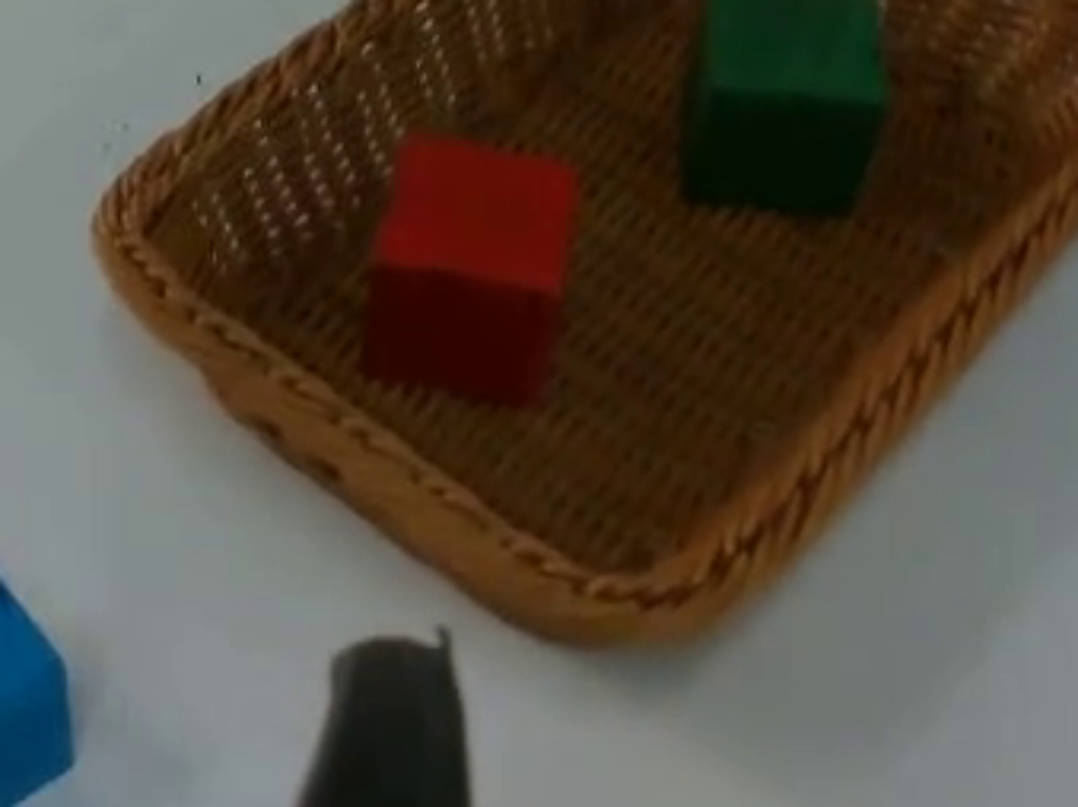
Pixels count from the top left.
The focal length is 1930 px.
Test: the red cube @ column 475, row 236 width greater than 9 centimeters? No
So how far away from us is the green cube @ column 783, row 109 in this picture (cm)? Maybe 54.9 centimeters.
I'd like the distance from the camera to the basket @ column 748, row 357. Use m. It's roughly 0.545 meters from the lens.
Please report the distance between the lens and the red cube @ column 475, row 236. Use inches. Approximately 19.9 inches.
